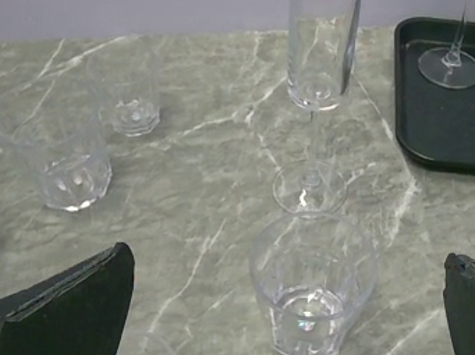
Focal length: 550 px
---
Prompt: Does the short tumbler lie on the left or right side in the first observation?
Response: right

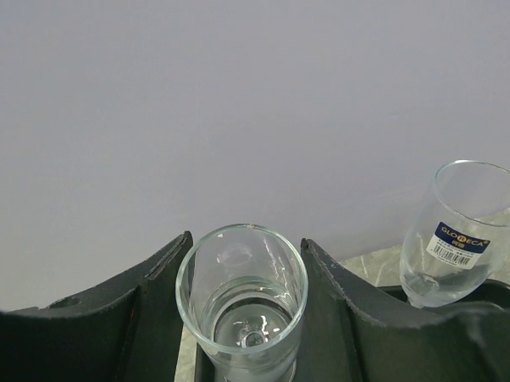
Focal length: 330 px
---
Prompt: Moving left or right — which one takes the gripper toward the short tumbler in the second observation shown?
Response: right

